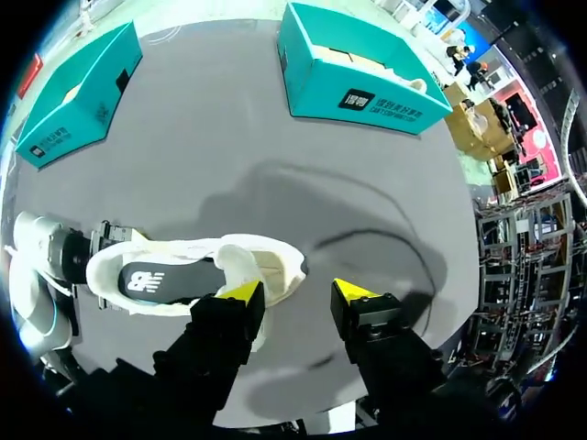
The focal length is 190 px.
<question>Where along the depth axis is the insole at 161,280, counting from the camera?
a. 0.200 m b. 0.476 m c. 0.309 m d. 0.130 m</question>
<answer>a. 0.200 m</answer>
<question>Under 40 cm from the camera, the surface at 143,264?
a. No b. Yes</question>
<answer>b. Yes</answer>
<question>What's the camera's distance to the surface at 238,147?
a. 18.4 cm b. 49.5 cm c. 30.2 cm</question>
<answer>c. 30.2 cm</answer>
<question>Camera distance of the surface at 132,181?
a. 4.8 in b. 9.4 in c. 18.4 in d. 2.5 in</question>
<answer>b. 9.4 in</answer>
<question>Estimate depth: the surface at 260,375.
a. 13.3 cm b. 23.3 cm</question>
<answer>b. 23.3 cm</answer>
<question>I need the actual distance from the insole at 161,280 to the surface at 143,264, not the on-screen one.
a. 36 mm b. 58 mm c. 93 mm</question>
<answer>a. 36 mm</answer>
